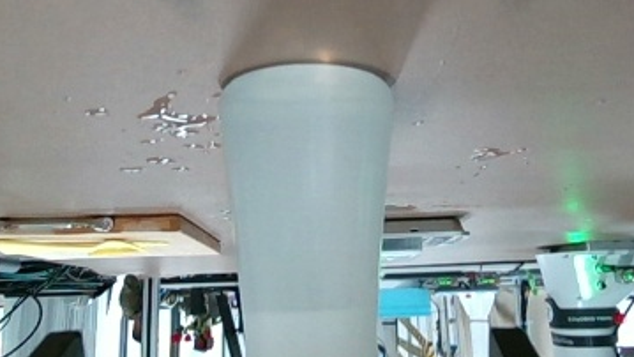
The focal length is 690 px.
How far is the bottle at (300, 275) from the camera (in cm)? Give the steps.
True span ≈ 5.0 cm
Edges: (239, 275), (377, 275)
Span in pixels = 377 - 239 = 138 px
Depth = focal length · true span / span in pixels = 690 · 5.0 / 138 = 25.0 cm
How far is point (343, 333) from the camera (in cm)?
23.3
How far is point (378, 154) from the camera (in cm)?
26.1
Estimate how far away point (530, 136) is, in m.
0.390
